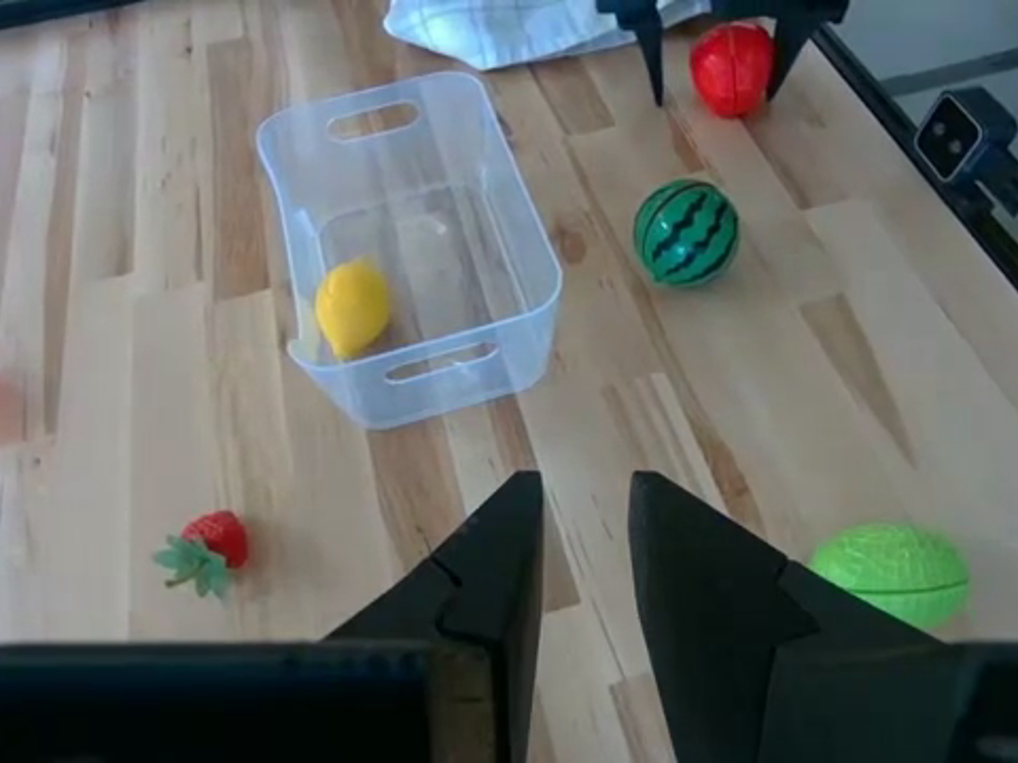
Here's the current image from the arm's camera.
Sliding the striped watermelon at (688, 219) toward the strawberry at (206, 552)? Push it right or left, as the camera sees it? left
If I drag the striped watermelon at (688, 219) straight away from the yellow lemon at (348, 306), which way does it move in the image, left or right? right
